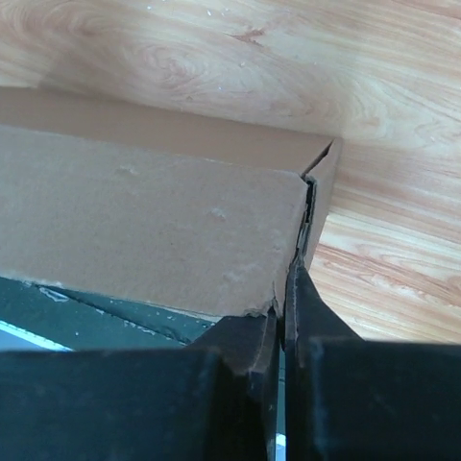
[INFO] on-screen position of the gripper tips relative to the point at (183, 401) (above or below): Above.
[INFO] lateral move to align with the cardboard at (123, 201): 0.046 m left.
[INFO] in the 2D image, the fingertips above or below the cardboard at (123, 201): Below.
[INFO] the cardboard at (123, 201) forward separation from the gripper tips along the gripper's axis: 0.011 m.
